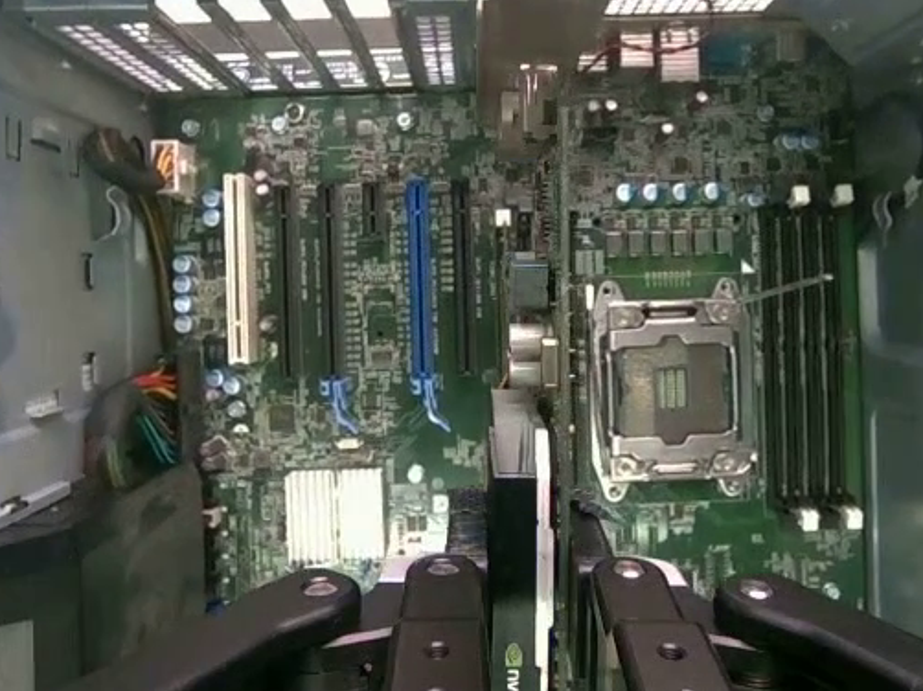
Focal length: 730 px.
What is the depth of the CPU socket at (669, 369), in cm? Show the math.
Physical size ≈ 8.3 cm
Opposite edges: (667, 300), (674, 478)
Size in pixels = √((674 − 667)² + (478 − 300)²) = 178 px
Depth = focal length × physical size ÷ size in pixels = 730 × 8.3 ÷ 178 = 34.0 cm
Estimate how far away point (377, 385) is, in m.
0.337
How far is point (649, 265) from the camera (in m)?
0.340
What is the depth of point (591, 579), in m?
0.109
